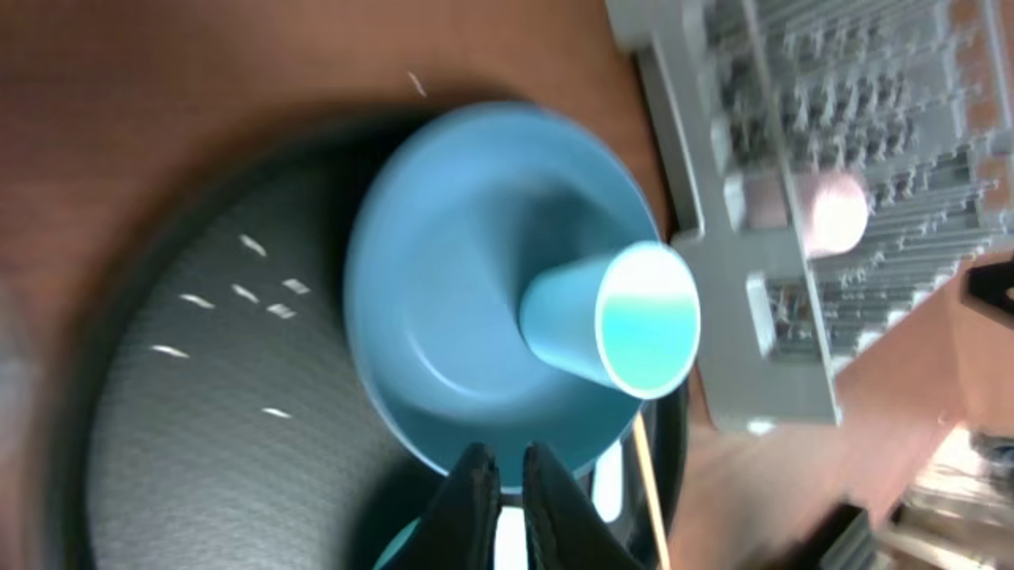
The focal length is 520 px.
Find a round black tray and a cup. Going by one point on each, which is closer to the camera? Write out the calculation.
Round black tray: at (230, 466), depth: about 23.7 cm
Cup: at (636, 358), depth: about 28.4 cm
Comparison: 23.7 < 28.4
Closer to the camera: round black tray
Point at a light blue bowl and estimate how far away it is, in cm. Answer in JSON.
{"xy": [504, 198], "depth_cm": 31.8}
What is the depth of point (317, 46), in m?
0.271
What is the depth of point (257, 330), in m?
0.246
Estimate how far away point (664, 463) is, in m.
0.377
